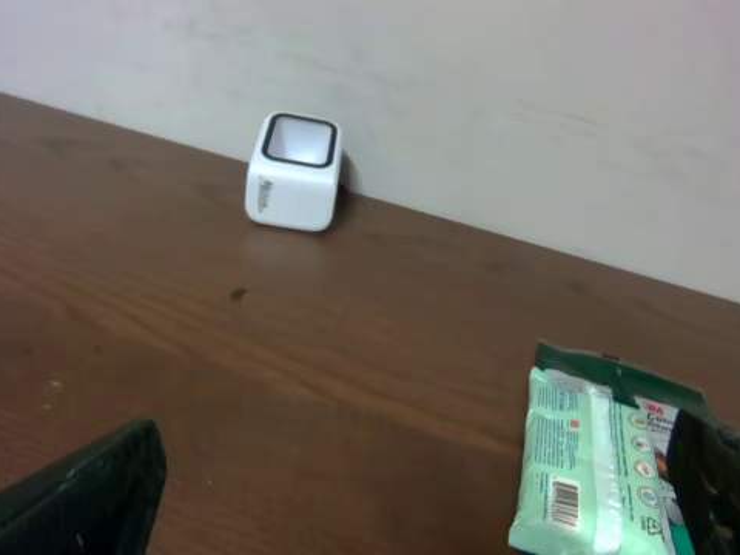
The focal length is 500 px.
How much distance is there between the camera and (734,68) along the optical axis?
1.512ft

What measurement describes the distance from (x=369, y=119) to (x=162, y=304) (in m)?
0.33

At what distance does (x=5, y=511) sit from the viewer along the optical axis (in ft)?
0.22

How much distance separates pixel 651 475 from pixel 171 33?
2.164 ft

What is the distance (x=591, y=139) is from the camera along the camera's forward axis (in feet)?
1.74

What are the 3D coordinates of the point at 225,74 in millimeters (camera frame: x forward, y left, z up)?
(616, 173, 245)

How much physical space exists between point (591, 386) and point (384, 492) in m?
0.19

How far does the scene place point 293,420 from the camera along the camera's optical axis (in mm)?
315

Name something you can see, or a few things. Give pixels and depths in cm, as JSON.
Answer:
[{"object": "packet", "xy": [581, 461], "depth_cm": 28.1}]

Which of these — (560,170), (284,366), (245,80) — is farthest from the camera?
(245,80)

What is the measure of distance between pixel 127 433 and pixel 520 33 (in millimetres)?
537

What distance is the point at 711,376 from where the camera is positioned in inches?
16.81

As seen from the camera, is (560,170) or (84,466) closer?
(84,466)

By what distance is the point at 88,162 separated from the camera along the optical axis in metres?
0.57

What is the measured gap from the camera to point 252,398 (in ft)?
1.06

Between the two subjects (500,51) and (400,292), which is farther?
(500,51)

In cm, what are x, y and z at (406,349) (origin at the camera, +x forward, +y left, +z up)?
(39.1, -2.9, -5.6)

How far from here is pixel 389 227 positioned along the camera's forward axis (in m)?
0.57
